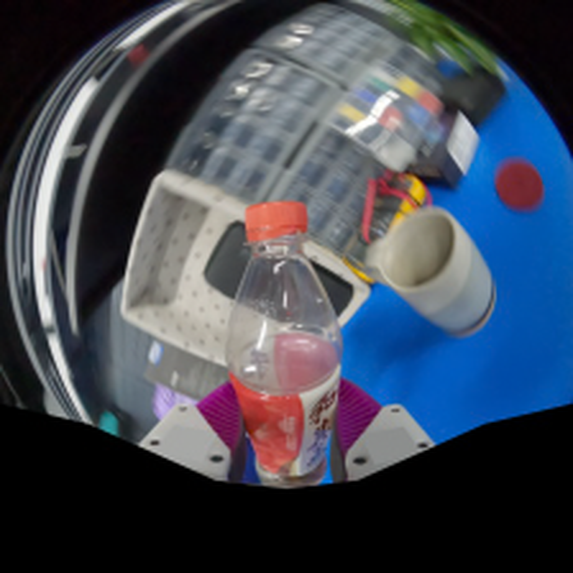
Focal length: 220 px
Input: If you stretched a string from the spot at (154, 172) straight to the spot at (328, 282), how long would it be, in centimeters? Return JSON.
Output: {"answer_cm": 43.4}
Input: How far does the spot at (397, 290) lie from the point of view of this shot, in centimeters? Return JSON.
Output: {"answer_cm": 14.8}
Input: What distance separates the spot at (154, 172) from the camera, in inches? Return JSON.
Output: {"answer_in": 15.0}
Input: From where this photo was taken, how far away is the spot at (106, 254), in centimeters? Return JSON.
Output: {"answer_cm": 33.7}
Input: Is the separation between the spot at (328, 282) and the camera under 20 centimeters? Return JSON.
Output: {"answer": false}
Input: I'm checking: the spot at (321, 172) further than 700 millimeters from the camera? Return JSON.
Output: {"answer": false}
